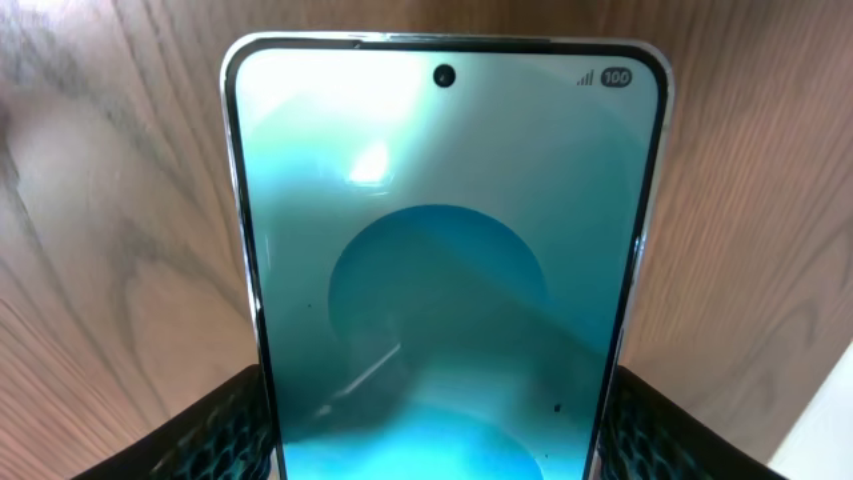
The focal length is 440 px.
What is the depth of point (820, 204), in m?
0.312
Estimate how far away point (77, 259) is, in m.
0.195
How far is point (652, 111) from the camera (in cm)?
6.7
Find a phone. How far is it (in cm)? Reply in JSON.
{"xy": [445, 158], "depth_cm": 7.1}
